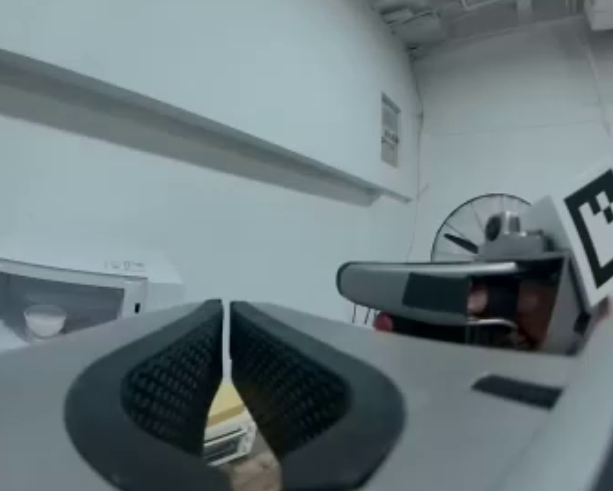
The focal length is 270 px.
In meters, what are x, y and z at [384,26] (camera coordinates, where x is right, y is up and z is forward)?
(0.886, 2.012, 2.171)

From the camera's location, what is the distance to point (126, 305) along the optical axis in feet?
1.767

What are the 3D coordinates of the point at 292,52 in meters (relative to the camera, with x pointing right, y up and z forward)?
(-0.022, 0.999, 1.224)

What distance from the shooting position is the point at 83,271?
1.518 ft

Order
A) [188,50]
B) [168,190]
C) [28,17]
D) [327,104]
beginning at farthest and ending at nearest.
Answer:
[327,104] → [168,190] → [188,50] → [28,17]

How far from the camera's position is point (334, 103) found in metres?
1.572

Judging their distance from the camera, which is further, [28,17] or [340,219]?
[340,219]

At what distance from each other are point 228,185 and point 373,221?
5.026 feet

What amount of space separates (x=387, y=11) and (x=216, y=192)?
251.3cm

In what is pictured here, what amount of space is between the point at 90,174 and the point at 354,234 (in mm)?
1863

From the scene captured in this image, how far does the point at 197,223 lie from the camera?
112.9 centimetres

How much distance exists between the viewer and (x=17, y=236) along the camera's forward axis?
0.586m

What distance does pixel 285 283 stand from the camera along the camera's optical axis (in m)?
1.663

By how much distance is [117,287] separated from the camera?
517 millimetres

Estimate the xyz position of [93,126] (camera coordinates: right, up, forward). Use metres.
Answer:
(-0.726, 0.382, 0.699)

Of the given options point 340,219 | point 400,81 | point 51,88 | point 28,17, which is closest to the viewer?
point 28,17

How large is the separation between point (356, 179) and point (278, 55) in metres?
1.063

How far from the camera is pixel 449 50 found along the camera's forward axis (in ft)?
8.322

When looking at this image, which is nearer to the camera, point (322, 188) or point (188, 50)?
point (188, 50)

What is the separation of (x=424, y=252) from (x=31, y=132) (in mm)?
3115

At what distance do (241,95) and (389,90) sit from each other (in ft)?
5.774

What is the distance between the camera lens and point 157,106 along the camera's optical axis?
79.8cm

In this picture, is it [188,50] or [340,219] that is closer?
[188,50]
